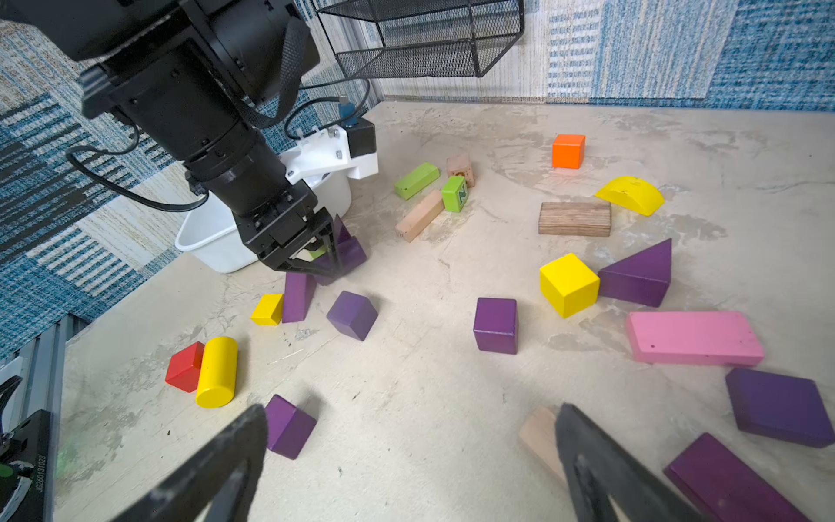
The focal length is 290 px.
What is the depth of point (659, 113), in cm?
35.8
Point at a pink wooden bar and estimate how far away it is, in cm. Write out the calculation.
Location: (693, 339)
Edges: (695, 312), (695, 364)
Size in pixels = 364 − 312 = 52 px
Actual size ≈ 3.2 cm
Distance from the camera = focal length × actual size / size in pixels = 290 × 3.2 / 52 = 17.8 cm
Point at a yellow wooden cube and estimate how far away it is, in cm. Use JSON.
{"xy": [569, 283], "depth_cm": 21.9}
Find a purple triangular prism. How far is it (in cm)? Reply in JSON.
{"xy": [636, 278], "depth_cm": 20.7}
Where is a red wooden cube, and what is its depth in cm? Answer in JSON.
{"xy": [184, 366], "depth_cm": 28.9}
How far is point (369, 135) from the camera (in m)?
0.276
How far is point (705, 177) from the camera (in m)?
0.279
